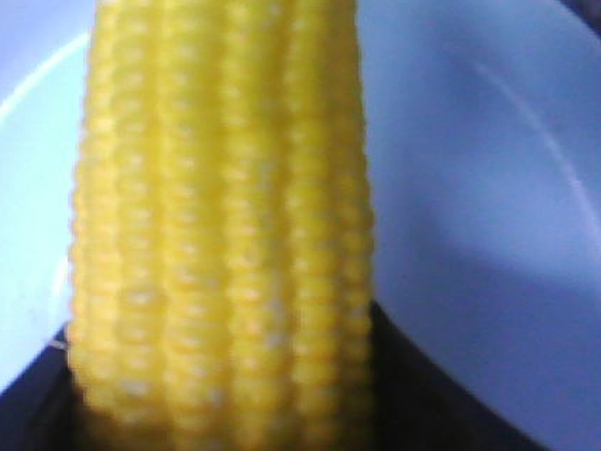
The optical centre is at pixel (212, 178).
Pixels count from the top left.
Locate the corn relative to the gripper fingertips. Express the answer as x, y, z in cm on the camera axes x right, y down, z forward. (-0.1, -3.2, -2.6)
